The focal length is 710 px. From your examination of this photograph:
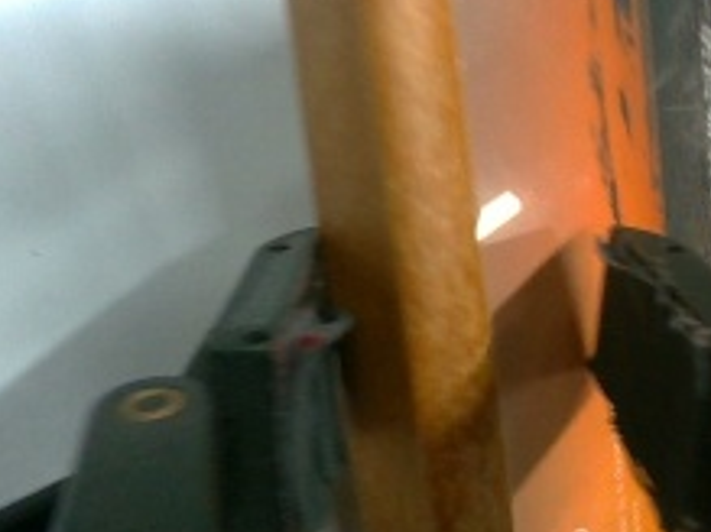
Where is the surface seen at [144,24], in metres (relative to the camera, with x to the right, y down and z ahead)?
(-0.048, -0.055, 0.163)

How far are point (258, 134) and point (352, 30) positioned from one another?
0.090 m

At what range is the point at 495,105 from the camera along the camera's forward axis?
0.091 m

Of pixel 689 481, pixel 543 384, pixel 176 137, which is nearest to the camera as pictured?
pixel 689 481

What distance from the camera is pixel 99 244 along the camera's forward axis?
137 mm

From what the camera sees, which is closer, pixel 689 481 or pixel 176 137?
pixel 689 481

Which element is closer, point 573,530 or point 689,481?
point 689,481

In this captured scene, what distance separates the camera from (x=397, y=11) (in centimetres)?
7.4

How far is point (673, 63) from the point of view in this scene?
127mm

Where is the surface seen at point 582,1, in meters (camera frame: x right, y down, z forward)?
(0.033, -0.039, 0.101)

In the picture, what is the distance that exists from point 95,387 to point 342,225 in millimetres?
66

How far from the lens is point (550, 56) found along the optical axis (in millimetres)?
97

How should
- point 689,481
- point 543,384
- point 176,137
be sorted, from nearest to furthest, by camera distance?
point 689,481 → point 543,384 → point 176,137

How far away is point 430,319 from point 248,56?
115mm

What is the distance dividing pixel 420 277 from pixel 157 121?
9.7 cm

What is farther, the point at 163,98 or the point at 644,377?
the point at 163,98

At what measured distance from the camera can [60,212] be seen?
13.7cm

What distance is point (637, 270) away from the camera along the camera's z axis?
87mm

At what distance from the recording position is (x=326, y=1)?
0.078 metres

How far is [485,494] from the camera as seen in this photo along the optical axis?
0.266 ft

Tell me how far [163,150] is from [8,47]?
0.037m

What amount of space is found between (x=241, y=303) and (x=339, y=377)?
0.63 inches

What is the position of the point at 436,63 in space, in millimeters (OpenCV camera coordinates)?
(9, -22, 76)
